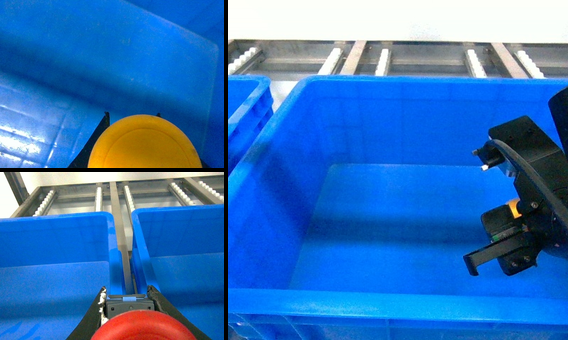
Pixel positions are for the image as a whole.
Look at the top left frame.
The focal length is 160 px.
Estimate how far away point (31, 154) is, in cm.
17.1
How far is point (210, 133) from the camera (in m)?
0.206
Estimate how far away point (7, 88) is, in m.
0.181
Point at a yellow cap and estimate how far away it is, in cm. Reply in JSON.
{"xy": [144, 147], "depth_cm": 6.2}
